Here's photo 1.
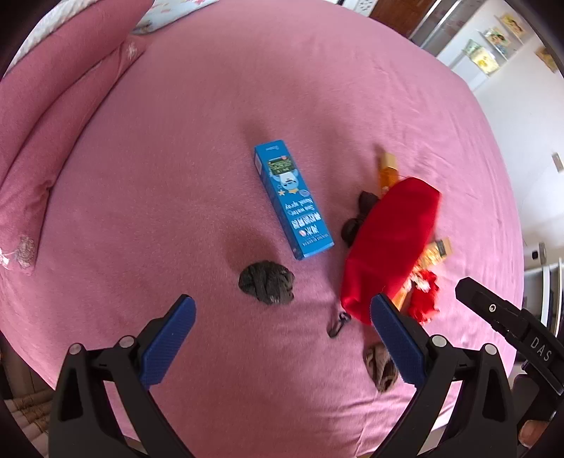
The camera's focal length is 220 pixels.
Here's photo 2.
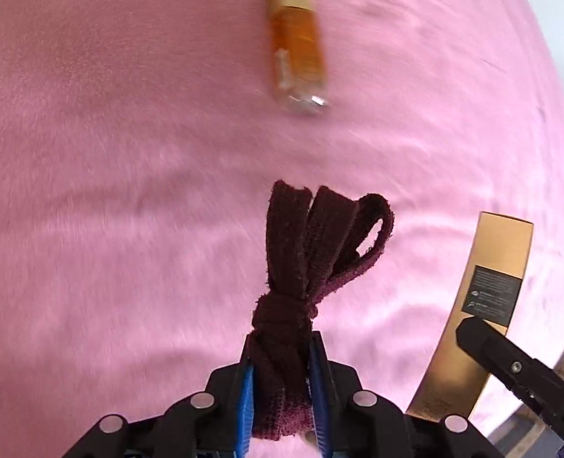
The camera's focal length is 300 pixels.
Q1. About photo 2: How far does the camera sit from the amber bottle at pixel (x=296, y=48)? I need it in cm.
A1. 20.3

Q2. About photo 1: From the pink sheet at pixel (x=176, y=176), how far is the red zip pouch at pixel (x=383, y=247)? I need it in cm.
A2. 30.9

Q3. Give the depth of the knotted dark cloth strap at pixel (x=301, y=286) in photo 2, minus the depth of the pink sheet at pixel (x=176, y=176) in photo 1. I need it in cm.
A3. -19.5

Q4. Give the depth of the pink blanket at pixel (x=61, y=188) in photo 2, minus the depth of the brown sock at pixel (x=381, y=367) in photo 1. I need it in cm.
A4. -11.0

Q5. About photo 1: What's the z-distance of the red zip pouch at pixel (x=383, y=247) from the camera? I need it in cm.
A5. 24.6

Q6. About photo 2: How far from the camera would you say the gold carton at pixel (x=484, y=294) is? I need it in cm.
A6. 14.4

